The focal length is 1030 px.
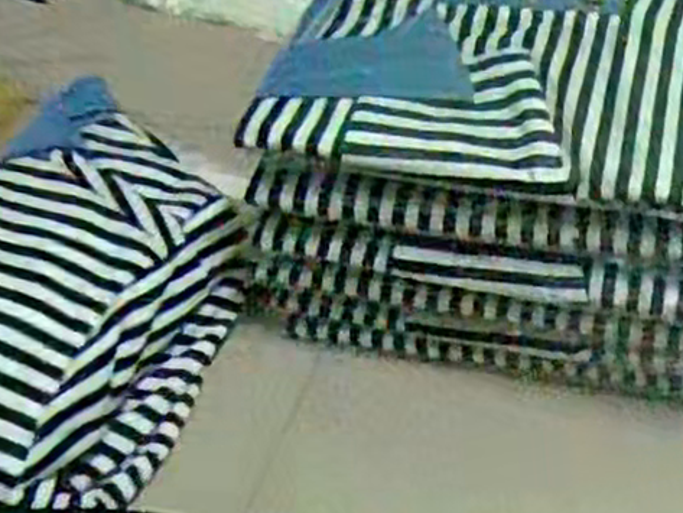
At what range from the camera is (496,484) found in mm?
652

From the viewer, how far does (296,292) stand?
60.9 cm

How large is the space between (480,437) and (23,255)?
284mm

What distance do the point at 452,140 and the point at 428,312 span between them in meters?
0.110

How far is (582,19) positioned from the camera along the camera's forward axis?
55.0 cm

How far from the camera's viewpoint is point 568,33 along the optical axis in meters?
0.550

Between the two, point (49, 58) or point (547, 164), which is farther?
point (49, 58)

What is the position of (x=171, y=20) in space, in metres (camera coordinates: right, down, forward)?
(-0.138, -0.194, 0.867)

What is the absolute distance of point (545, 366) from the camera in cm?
58.8

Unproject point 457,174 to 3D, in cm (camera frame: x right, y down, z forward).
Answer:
(5.8, -4.1, 51.4)

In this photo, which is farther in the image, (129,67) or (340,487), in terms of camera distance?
(129,67)

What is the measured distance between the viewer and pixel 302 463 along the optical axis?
673 mm

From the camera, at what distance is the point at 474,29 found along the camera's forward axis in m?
0.566

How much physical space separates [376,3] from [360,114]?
9.6cm

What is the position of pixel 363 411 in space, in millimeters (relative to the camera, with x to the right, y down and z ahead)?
(15, 95, 660)

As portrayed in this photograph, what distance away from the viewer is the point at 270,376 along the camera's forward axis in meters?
0.660

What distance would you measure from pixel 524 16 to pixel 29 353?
312 millimetres

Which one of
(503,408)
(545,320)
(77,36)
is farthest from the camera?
(77,36)

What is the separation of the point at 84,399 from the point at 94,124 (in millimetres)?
195

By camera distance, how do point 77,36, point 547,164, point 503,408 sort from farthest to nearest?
point 77,36 → point 503,408 → point 547,164

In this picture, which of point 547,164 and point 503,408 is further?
point 503,408

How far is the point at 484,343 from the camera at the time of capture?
59.1 cm

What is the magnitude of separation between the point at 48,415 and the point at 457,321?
211 millimetres
